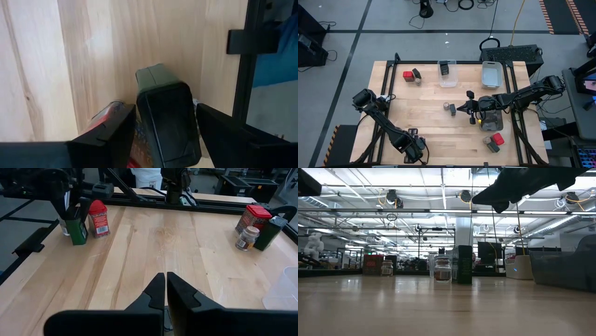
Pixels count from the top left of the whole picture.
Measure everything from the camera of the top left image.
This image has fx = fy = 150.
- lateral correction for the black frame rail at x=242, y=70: 4 inches right.
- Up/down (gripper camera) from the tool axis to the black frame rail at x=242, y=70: Up.
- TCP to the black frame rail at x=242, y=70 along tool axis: 3 inches.
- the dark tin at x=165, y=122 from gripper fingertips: 1 inch.
